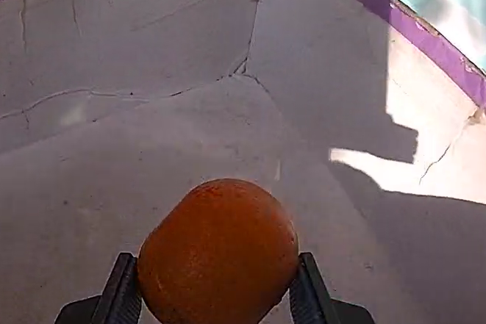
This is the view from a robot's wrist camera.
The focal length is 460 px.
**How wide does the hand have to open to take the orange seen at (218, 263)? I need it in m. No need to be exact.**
0.04 m

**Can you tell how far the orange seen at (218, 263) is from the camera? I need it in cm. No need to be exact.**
Around 10 cm.

